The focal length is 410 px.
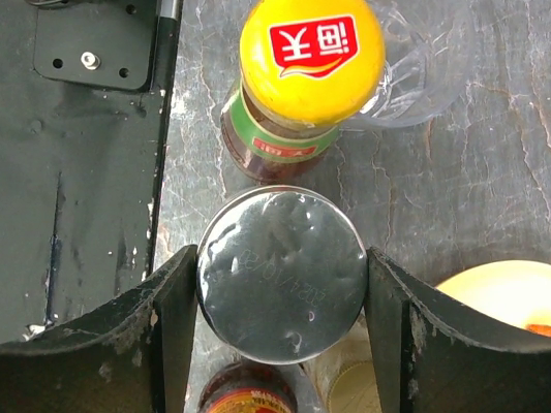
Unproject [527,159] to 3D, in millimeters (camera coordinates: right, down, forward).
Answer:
(187, -35, 292)

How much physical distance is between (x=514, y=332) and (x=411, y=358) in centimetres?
2.1

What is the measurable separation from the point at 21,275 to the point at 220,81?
182mm

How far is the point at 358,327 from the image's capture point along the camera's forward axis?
151 mm

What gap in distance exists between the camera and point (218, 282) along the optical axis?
124mm

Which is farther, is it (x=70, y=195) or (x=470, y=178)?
(x=470, y=178)

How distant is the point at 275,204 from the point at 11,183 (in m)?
0.217

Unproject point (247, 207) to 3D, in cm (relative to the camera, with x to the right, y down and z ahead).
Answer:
(-0.8, 0.0, 12.5)

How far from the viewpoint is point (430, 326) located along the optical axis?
77 millimetres

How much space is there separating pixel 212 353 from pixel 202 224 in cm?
9.0

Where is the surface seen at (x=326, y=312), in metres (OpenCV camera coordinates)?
(0.016, 0.033, 0.127)

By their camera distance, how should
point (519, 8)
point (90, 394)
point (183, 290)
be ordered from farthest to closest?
point (519, 8) > point (183, 290) > point (90, 394)

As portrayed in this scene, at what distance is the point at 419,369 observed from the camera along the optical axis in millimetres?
80

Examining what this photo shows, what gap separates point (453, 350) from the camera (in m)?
0.064

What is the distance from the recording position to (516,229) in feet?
0.965

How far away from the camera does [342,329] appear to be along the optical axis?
128 millimetres

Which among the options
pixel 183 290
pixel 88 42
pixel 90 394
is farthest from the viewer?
pixel 88 42

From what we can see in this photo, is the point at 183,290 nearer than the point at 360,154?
Yes

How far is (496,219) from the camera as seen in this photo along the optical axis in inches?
11.52

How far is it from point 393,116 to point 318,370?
0.193 m

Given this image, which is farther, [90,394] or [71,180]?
[71,180]

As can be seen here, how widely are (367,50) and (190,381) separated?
0.850ft

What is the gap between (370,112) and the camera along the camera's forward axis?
0.280m
